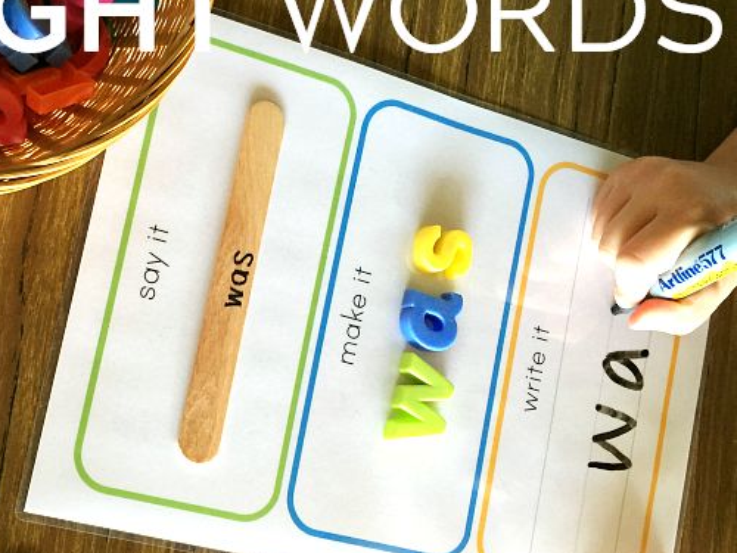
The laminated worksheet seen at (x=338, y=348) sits 26.8in from the camera.
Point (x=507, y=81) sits 28.3in from the camera.
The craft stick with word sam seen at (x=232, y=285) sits 26.1in from the camera.
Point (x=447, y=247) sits 27.2in from the camera.
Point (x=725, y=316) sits 29.8in from the camera.
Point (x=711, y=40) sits 29.6in from the camera.
